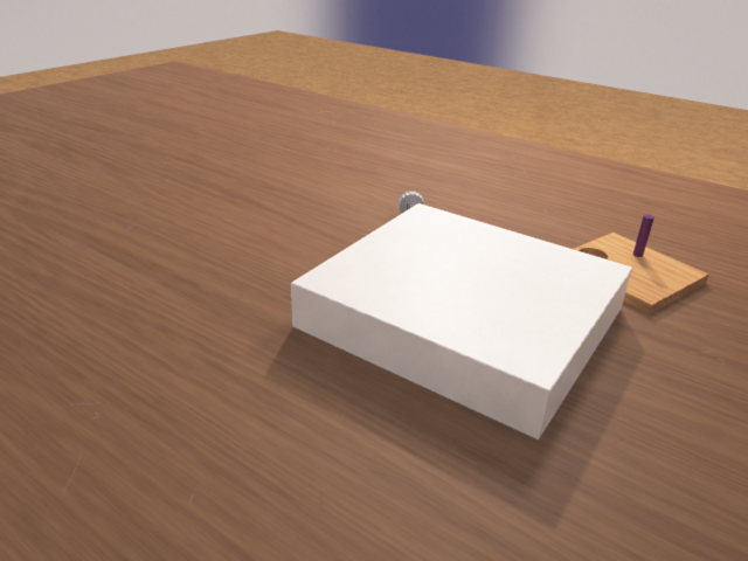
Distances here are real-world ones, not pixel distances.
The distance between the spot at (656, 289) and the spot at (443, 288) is 21.6 cm.
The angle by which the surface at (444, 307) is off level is 0 degrees.
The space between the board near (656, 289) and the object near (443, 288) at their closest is 1.4 cm.
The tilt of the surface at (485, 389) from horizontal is 90 degrees.
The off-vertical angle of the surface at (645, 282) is 90 degrees.
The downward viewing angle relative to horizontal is 31 degrees.
